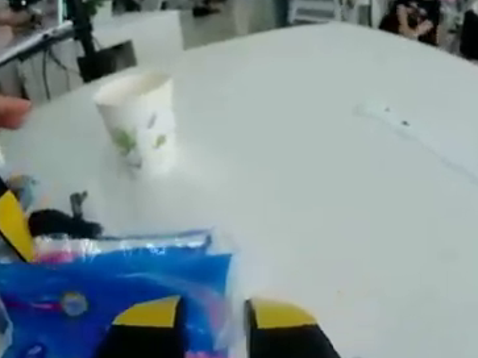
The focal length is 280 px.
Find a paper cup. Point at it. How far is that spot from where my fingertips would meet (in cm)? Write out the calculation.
Where the fingertips would meet: at (235, 291), depth ≈ 12.8 cm
Paper cup: at (134, 104), depth ≈ 19.8 cm
Ahead = object depth - fingertip depth = 19.8 - 12.8 = 7.0 cm
Right of the fingertips ≈ -6.9 cm
Down from the fingertips ≈ -11.0 cm
Straight-line distance = √(ahead² + right² + down²) = √(7.0² + (-6.9)² + (-11.0)²) = 14.8 cm
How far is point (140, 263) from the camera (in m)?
0.13
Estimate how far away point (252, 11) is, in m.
3.73
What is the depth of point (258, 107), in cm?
32.8
